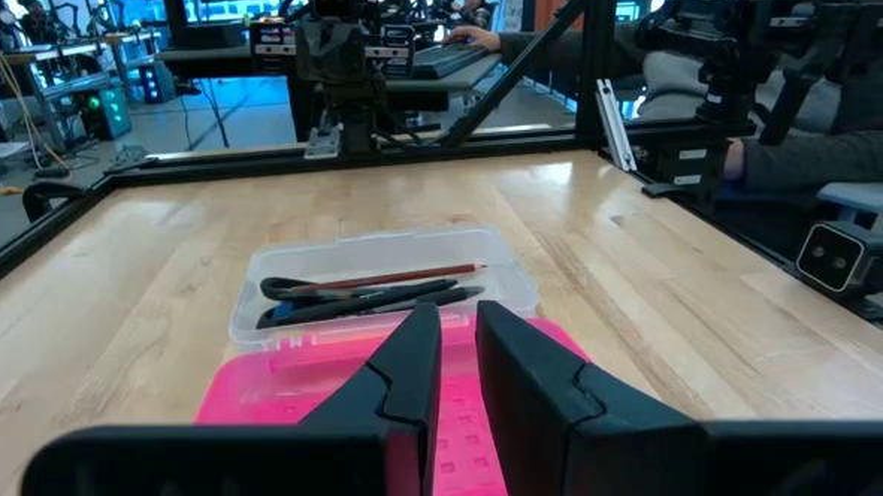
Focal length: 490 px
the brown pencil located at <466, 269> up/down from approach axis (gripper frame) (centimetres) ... 12 down
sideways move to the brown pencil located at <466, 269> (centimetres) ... 4 right
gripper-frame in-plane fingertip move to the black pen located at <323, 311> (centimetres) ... 8 left, 13 down
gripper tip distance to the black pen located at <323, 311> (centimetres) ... 28
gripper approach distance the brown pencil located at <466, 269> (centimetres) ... 30
